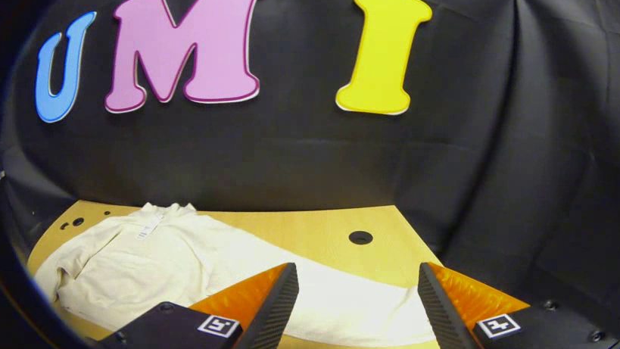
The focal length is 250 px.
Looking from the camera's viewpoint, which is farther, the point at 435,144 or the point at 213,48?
the point at 435,144

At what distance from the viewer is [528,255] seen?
17.07 inches

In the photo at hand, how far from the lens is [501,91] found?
0.446 m

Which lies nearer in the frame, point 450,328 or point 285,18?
point 450,328

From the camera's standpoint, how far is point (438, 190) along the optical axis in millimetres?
605

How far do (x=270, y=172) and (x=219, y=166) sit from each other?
120 millimetres

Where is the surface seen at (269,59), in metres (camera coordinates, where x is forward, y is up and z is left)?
(0.408, 0.241, 0.084)

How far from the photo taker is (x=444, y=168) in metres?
0.576

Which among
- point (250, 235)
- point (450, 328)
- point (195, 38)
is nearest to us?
point (450, 328)

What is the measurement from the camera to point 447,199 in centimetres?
60.7

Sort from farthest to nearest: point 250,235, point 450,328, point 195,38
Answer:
point 250,235, point 195,38, point 450,328

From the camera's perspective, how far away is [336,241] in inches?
20.35

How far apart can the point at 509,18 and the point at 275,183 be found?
0.816 meters

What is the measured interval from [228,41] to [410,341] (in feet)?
2.121

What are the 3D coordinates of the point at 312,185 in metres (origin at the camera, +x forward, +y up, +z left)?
(0.583, -0.031, -0.005)

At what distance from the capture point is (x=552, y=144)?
0.362m

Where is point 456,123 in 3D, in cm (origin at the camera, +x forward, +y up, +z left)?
(51.1, 14.4, -35.8)

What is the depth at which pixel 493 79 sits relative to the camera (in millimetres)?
443

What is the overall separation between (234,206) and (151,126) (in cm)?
31.0

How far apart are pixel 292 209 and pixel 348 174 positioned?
183 millimetres

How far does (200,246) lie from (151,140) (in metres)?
0.285

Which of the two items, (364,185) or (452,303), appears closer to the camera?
(452,303)

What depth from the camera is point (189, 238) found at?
0.477 metres
